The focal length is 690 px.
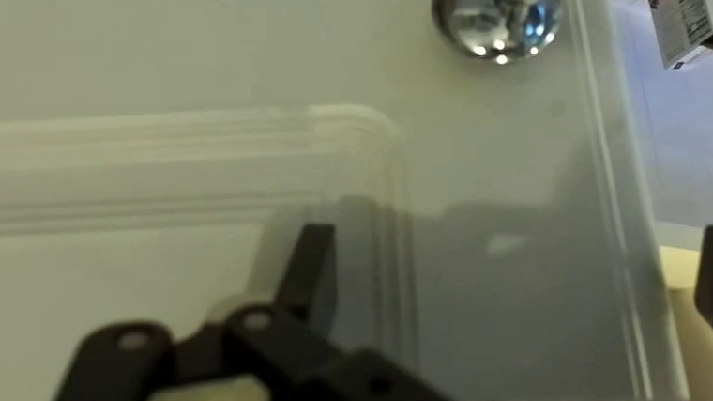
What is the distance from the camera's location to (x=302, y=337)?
111mm

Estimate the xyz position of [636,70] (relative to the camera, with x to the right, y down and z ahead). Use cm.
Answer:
(42.8, -19.8, 102.3)

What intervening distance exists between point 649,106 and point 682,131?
0.236ft

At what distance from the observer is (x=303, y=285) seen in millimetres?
130

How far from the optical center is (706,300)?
0.509 feet

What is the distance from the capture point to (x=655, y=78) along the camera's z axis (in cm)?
103.9

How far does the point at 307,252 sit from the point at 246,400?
0.035m

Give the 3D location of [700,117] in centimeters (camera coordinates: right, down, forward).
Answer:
(54.5, -13.1, 106.1)

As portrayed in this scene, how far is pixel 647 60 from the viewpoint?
41.14 inches

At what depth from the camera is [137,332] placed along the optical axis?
11.1 centimetres

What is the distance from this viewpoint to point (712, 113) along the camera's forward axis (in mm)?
1080

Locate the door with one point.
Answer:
[180, 45]

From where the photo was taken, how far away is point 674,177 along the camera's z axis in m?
0.988

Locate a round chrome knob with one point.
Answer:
(500, 11)
